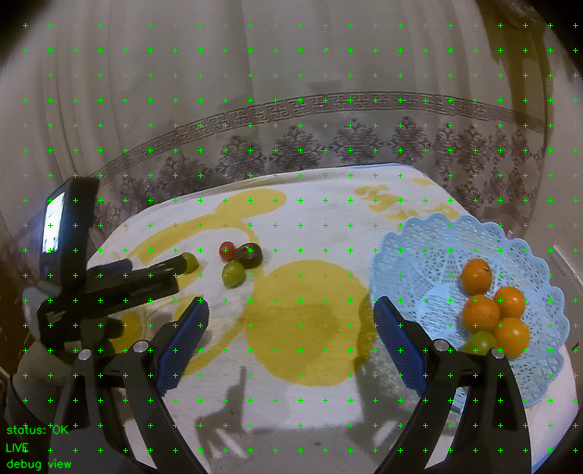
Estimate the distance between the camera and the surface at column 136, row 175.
About 21.5 inches.
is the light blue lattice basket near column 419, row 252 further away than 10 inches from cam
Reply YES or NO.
NO.
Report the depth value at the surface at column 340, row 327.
Around 7.8 inches.
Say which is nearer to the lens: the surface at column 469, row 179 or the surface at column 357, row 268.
Should be the surface at column 357, row 268.
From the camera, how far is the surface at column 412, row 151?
20.9 inches from the camera.
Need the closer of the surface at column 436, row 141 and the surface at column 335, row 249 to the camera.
The surface at column 335, row 249, it seems.
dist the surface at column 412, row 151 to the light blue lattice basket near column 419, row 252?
Around 18.4 inches.
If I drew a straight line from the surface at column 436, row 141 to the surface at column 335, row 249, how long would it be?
Estimated: 17.3 inches.
